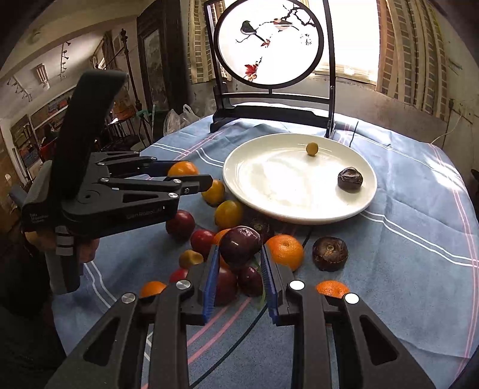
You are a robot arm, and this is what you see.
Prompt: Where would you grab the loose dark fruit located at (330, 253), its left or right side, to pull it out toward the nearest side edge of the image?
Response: Right.

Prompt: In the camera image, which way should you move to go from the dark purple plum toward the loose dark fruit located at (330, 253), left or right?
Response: Right.

